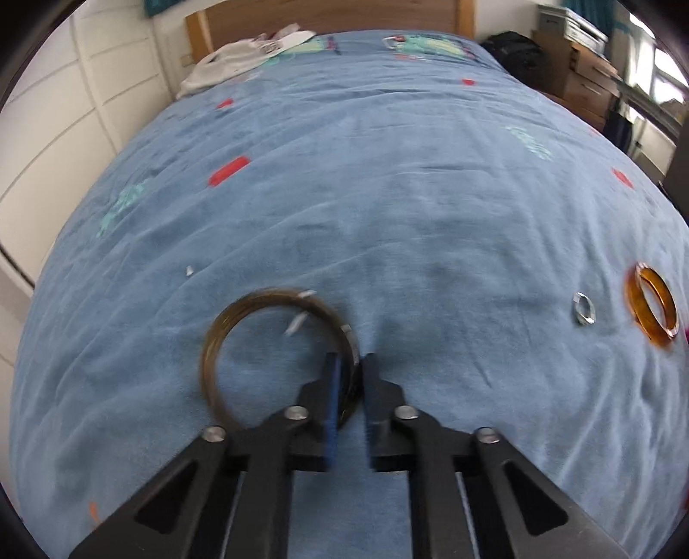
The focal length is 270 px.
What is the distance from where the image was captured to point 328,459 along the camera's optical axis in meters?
0.064

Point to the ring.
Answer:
(584,308)

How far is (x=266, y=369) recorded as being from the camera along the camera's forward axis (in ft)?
0.373

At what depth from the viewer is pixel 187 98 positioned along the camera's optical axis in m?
0.638

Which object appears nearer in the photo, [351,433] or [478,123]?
[351,433]

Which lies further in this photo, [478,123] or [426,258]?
[478,123]

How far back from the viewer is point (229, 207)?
180 mm

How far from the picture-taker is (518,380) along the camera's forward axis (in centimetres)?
10.1

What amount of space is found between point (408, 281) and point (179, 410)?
13.6 centimetres

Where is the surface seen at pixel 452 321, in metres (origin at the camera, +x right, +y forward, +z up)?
(0.049, 0.120, -0.014)

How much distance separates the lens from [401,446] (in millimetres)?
67

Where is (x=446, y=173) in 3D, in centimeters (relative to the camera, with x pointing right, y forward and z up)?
(7.5, 18.2, 9.3)

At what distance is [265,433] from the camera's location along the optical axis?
6.6cm

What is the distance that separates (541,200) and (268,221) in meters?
0.212

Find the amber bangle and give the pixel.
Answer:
(653, 308)

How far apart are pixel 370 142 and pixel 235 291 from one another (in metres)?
0.182

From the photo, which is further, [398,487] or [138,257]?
[138,257]

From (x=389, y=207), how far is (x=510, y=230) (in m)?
0.082

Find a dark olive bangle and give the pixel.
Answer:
(224, 327)

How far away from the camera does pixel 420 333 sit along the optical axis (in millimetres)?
118
